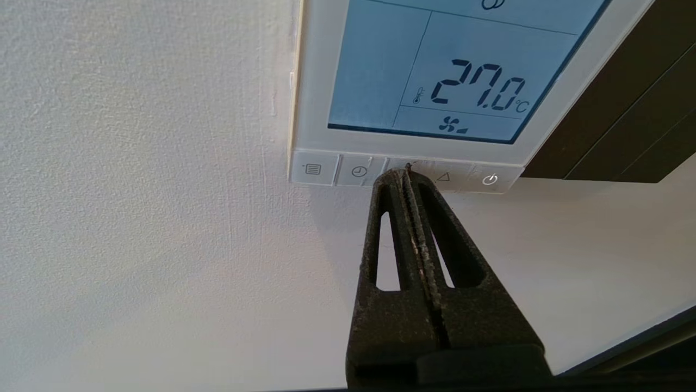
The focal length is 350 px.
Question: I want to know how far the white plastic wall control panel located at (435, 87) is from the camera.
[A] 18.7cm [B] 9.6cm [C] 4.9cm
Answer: [B]

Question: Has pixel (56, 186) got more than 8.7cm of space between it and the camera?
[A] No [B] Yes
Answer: [B]

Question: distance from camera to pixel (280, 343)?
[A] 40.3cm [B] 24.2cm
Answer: [B]

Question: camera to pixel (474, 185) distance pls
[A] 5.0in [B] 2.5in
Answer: [A]

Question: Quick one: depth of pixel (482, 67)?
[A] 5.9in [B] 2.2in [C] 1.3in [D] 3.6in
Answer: [D]

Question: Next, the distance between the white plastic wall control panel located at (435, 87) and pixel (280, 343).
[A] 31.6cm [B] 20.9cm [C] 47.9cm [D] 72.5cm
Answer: [B]

